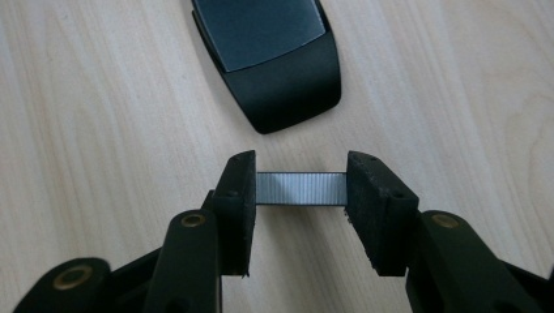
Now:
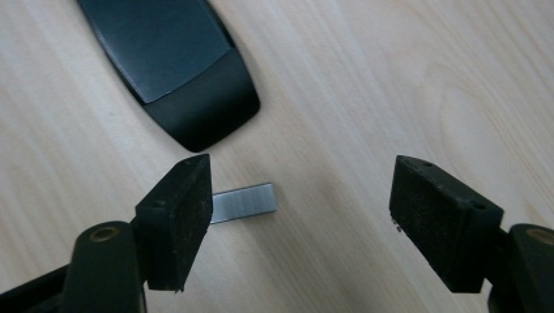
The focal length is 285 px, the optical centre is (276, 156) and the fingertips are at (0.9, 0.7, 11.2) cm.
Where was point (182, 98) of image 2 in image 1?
[264, 73]
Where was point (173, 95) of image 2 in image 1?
[255, 69]
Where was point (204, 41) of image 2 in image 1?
[300, 19]
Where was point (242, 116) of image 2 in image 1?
[318, 106]
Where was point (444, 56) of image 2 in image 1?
[551, 87]
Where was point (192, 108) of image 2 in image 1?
[271, 87]
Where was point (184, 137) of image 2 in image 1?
[255, 115]
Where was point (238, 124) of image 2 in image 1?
[312, 114]
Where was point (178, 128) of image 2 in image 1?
[251, 104]
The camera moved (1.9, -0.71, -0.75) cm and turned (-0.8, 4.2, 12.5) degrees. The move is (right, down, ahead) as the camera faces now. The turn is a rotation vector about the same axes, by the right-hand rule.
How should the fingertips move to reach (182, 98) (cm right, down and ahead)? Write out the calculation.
Same point in image 1: (264, 73)
Lens distortion: small
Corrected for the turn = (264, 73) rotated by (0.8, -4.2, -12.5) degrees = (225, 75)
Parallax in x = 225 − 182 = 43 px
Pixels from centre = 225 − 276 = -51 px
Depth = (focal length × move right − pixels from centre × move ahead) / parallax = (285 × 1.9 − (-51) × (-0.75)) / 43 = (541.5 − 38.25) / 43 = 503.25 / 43 = 11.7 cm
Right of the camera = (x − centre x) × depth / focal length = (182 − 276) × 11.7 / 285 = -3.9 cm
Down from the camera = (y − centre y) × depth / focal length = (98 − 156) × 11.7 / 285 = -2.4 cm
From the fingertips = (right, down, depth) − fingertips = (-3.9, -2.4, 11.7) − (0.9, 0.7, 11.2) = (-4.8, -3.1, 0.5) cm
Would the fingertips close on that exact spot? no
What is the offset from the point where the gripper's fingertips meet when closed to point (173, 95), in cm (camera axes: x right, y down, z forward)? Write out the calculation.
Same point in image 1: (255, 69)
Lens distortion: small
Corrected for the turn = (255, 69) rotated by (0.8, -4.2, -12.5) degrees = (215, 73)
Parallax in x = 215 − 173 = 42 px
Pixels from centre = 215 − 276 = -61 px
Depth = (focal length × move right − pixels from centre × move ahead) / parallax = (285 × 1.9 − (-61) × (-0.75)) / 42 = (541.5 − 45.75) / 42 = 495.75 / 42 = 11.8 cm
Right of the camera = (x − centre x) × depth / focal length = (173 − 276) × 11.8 / 285 = -4.3 cm
Down from the camera = (y − centre y) × depth / focal length = (95 − 156) × 11.8 / 285 = -2.5 cm
From the fingertips = (right, down, depth) − fingertips = (-4.3, -2.5, 11.8) − (0.9, 0.7, 11.2) = (-5.2, -3.2, 0.6) cm
Would the fingertips close on that exact spot? no
